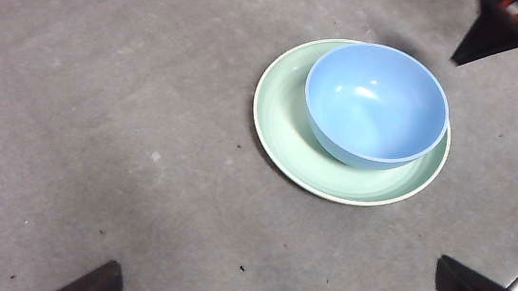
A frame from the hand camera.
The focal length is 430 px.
Input: how far sideways is the bowl at x=375, y=99 from the tool tip
Give it in centimetres. Reply in plain English.
Output: Laterally, the bowl at x=375, y=99 lies away from the gripper tips by 10 centimeters right.
